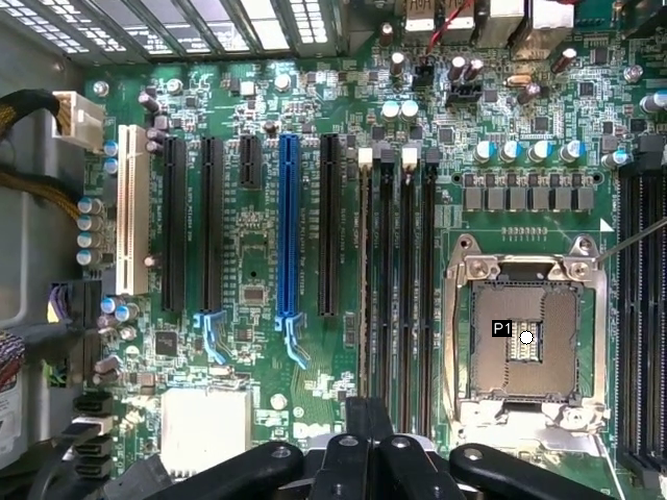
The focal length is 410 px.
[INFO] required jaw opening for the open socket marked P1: 77 millimetres
